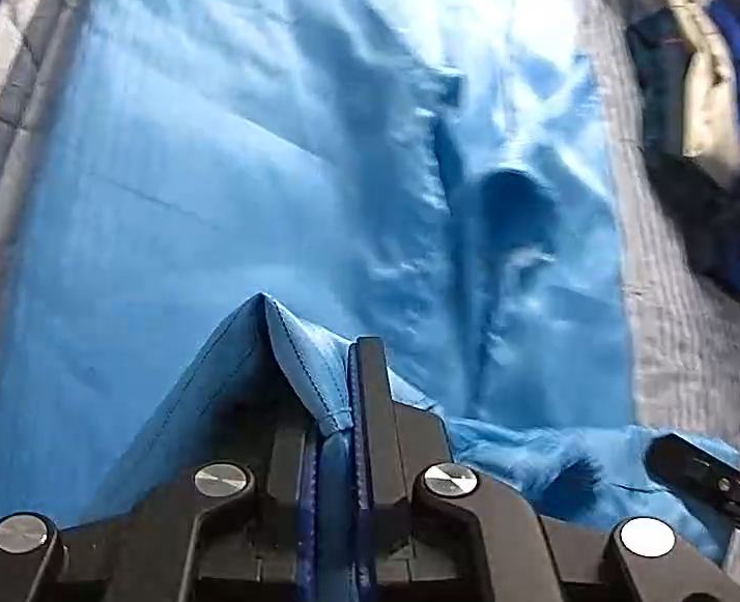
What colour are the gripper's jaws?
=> The gripper's jaws are mostly black.
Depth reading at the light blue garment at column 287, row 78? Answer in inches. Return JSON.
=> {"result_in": 8.4}
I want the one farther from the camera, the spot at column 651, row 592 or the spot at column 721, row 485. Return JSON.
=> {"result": "spot at column 721, row 485"}
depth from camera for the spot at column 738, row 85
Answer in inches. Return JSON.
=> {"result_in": 18.8}
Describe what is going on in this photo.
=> A black gripper is holding a stitched edge of a light blue piece of fabric, which is spread over a grey surface. Some darker and cream-coloured fabric lies off to the right, and part of another black device shows at the lower right.
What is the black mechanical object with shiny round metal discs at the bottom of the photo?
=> It is a gripper with two jaws.
